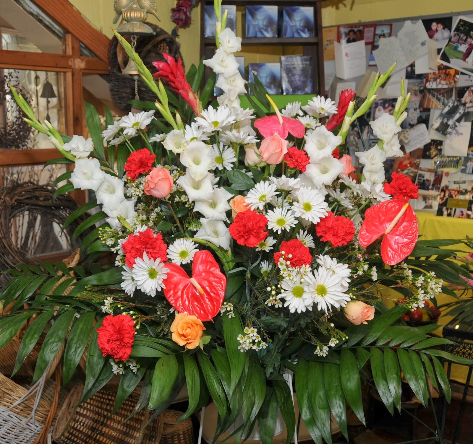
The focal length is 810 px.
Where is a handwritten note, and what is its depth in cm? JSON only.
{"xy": [350, 59], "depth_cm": 307.1}
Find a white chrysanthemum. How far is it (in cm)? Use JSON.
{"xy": [326, 289], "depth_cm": 126.2}
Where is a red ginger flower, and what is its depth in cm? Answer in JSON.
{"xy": [177, 80], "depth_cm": 142.2}
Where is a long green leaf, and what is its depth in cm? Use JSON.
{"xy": [77, 344], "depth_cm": 132.6}
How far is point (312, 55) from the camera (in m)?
2.705
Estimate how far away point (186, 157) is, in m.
1.331
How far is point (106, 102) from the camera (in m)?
2.304
